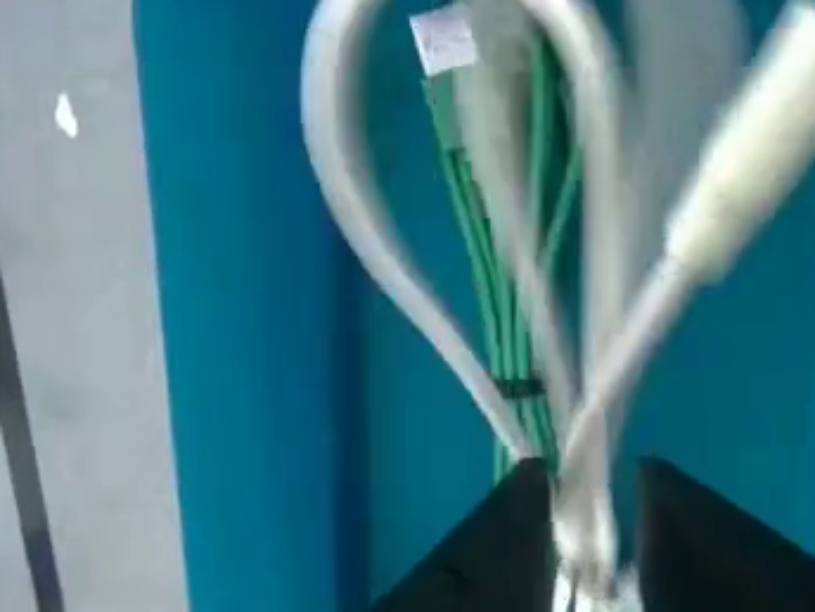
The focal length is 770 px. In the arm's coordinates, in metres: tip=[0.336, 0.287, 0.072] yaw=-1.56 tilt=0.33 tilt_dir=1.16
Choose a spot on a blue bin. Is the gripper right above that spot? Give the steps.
Blue bin: pixel (797, 399)
Going straight down, the gripper lands at: (655, 368)
Error right in the image ~ 0.031 m
Error up in the image ~ -0.005 m
Image right, in the arm's axes = (cos(yaw), sin(yaw)) = (cos(-1.56), sin(-1.56)) = (0.011, -1.000)
Image up, in the arm's axes = (-sin(yaw), cos(yaw)) = (1.000, 0.011)
Move = error right * image right + error up * image up = 0.031 * (0.011, -1.000) + (-0.005) * (1.000, 0.011) = (-0.005, -0.031) m
Target = tip + move = (0.336, 0.287) + (-0.005, -0.031) = (0.331, 0.256) m
Length of the move = sqrt((-0.005)**2 + (-0.031)**2) = 0.031 m
Lined up (within 0.02 m)? 0.031 >= 0.02, so no
